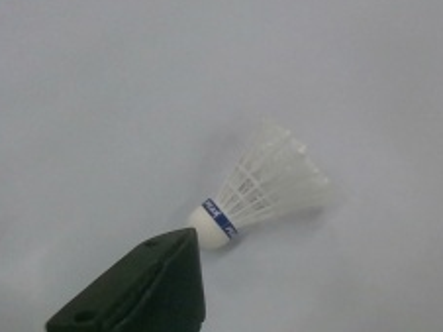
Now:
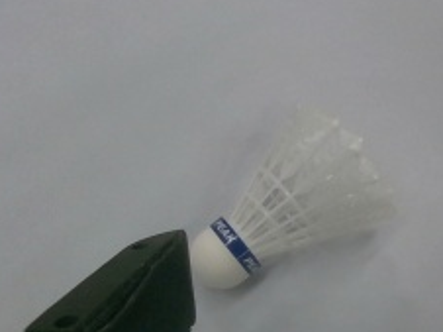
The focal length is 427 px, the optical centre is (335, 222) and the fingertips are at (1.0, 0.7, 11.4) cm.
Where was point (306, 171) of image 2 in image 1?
[268, 167]
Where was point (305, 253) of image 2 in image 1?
[270, 224]
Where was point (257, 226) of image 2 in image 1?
[235, 205]
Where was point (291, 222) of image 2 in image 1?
[259, 202]
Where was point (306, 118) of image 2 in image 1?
[268, 129]
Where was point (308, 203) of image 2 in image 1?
[270, 188]
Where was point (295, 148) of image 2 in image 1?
[260, 150]
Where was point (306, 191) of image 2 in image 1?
[269, 180]
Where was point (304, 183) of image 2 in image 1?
[267, 175]
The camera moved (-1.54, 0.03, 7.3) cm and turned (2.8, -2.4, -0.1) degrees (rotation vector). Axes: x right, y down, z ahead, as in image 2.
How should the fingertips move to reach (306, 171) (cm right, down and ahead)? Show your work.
Same point in image 1: (268, 167)
Lens distortion: small
Corrected for the turn = (268, 167) rotated by (-2.8, 2.4, 0.1) degrees = (287, 188)
Parallax in x = 287 - 306 = -19 px
Pixels from centre = 287 - 335 = -48 px
Depth = (focal length * move right - pixels from centre * move ahead) / parallax = (427 * (-1.54) - (-48) * 7.3) / (-19) = (-657.58 - (-350.4)) / (-19) = -307.18 / (-19) = 16.2 cm
Right of the camera = (x - centre x) * depth / focal length = (306 - 335) * 16.2 / 427 = -1.1 cm
Down from the camera = (y - centre y) * depth / focal length = (171 - 222) * 16.2 / 427 = -1.9 cm
From the fingertips = (right, down, depth) - fingertips = (-1.1, -1.9, 16.2) - (1.0, 0.7, 11.4) = (-2.1, -2.6, 4.8) cm
Between the fingers? no
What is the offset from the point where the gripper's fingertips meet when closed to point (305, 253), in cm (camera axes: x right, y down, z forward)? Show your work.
Same point in image 1: (270, 224)
Lens distortion: small
Corrected for the turn = (270, 224) rotated by (-2.8, 2.4, 0.1) degrees = (288, 245)
Parallax in x = 288 - 305 = -17 px
Pixels from centre = 288 - 335 = -47 px
Depth = (focal length * move right - pixels from centre * move ahead) / parallax = (427 * (-1.54) - (-47) * 7.3) / (-17) = (-657.58 - (-343.1)) / (-17) = -314.48 / (-17) = 18.5 cm
Right of the camera = (x - centre x) * depth / focal length = (305 - 335) * 18.5 / 427 = -1.3 cm
Down from the camera = (y - centre y) * depth / focal length = (253 - 222) * 18.5 / 427 = 1.3 cm
From the fingertips = (right, down, depth) - fingertips = (-1.3, 1.3, 18.5) - (1.0, 0.7, 11.4) = (-2.3, 0.6, 7.1) cm
Between the fingers? no
